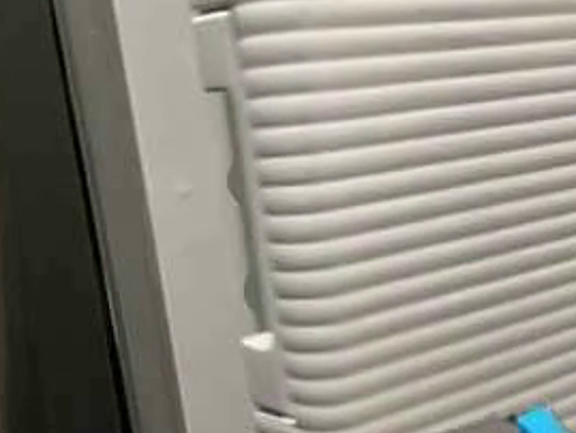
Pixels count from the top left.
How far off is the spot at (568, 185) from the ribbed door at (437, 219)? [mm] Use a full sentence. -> Going straight from the ribbed door at (437, 219) to the spot at (568, 185) covers 41 mm.
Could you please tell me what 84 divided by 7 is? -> 12
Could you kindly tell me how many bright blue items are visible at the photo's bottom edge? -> One
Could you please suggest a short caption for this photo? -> Close-up of a pale ribbed surface
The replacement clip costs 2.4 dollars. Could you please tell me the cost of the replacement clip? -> 2.4 dollars
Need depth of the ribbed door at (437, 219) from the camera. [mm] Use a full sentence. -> In camera coordinates, the ribbed door at (437, 219) has a depth of 235 mm.
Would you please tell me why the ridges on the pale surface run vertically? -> They don't; they run roughly horizontally.
